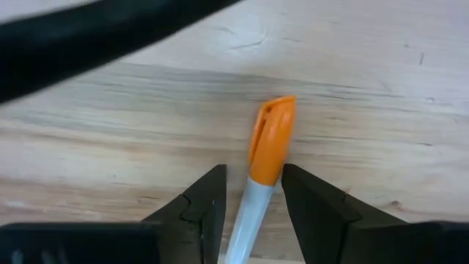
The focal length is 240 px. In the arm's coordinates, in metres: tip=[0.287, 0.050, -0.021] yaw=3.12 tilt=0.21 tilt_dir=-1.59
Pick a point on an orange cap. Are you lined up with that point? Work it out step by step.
Orange cap: at (275, 116)
Spot straight below the gripper: (258, 175)
Error right in the image ≈ 0.005 m
Error up in the image ≈ 0.028 m
Image right, in the arm's axes = (cos(yaw), sin(yaw)) = (cos(3.12), sin(3.12)) = (-1.000, 0.022)
Image up, in the arm's axes = (-sin(yaw), cos(yaw)) = (-0.022, -1.000)
Move = error right × image right + error up × image up = 0.005 × (-1.000, 0.022) + 0.028 × (-0.022, -1.000) = (-0.006, -0.028) m
New position = tip + move = (0.287, 0.050) + (-0.006, -0.028) = (0.281, 0.022) m
Length of the move = √((-0.006)² + (-0.028)²) = 0.029 m
Lined up (within 0.02 m)? 0.029 ≥ 0.02, so no
